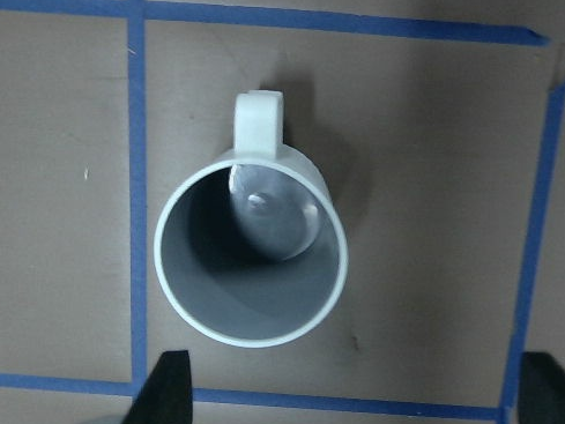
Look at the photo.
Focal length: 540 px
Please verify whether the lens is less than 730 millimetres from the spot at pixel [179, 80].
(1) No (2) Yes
(2)
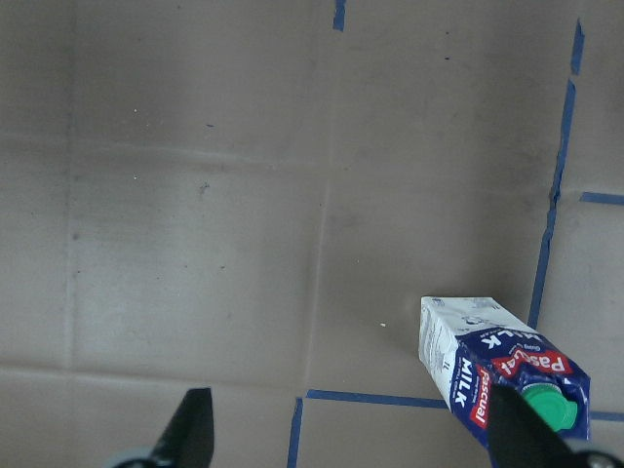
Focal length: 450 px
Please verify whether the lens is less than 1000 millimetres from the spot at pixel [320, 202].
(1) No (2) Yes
(2)
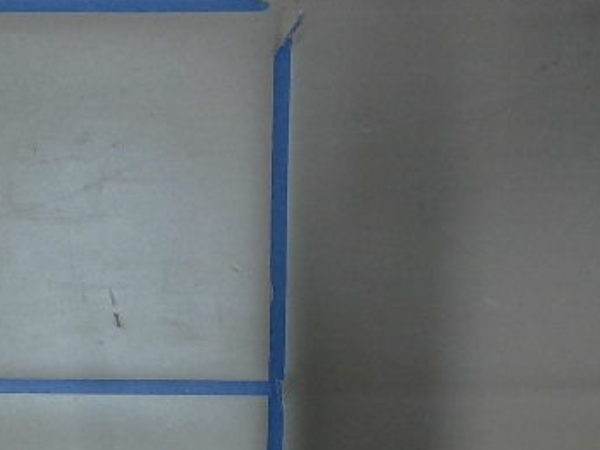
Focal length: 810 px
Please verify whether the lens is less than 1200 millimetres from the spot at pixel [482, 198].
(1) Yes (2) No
(1)
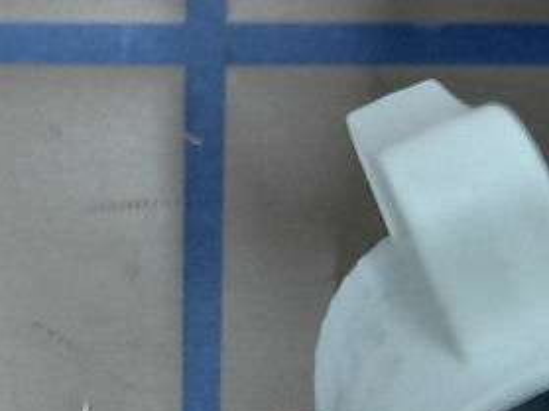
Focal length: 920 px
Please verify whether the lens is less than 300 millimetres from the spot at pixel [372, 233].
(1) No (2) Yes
(2)
